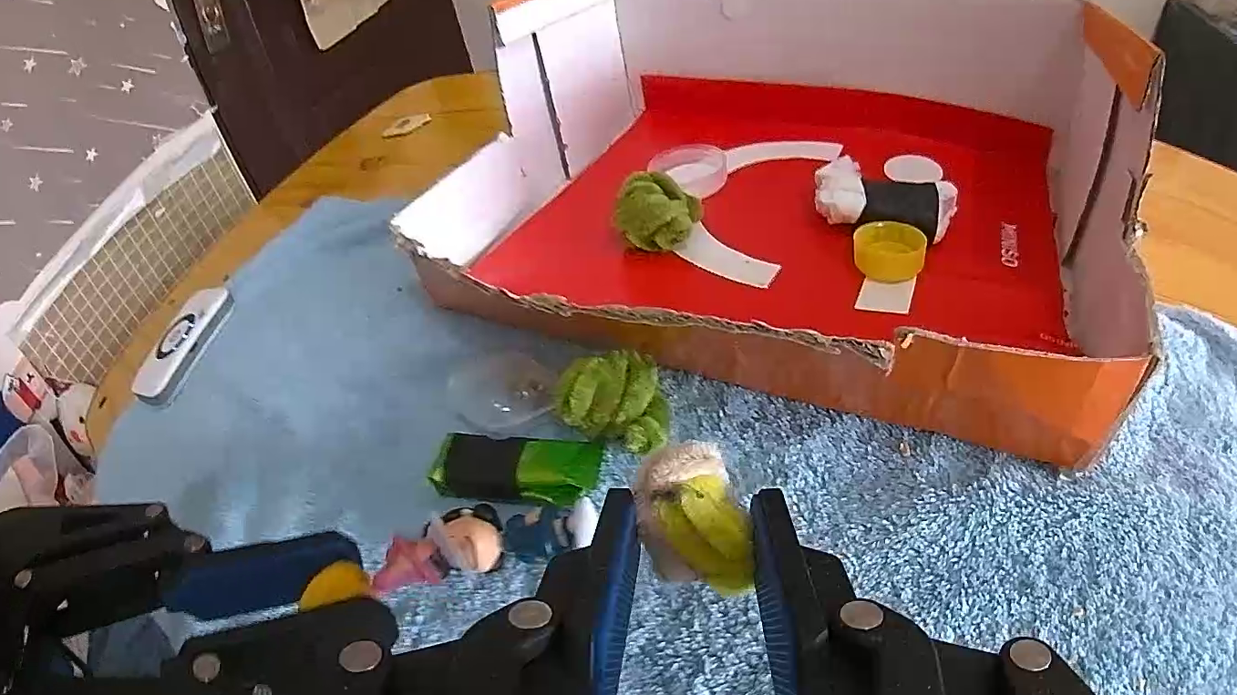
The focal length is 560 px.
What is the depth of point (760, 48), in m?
0.293
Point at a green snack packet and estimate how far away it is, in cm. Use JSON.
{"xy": [474, 466], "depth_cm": 17.3}
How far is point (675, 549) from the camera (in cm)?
11.3
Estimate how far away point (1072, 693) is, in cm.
5.5
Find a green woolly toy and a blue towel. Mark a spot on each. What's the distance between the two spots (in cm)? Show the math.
Green woolly toy: at (656, 216), depth ≈ 22.8 cm
Blue towel: at (1128, 557), depth ≈ 12.8 cm
Gap across the image ≈ 19.2 cm
Depth gap = 22.8 - 12.8 = 10.0 cm
Distance = √(gap across the image² + depth gap²) = √(19.2² + 10.0²) = 21.6 cm
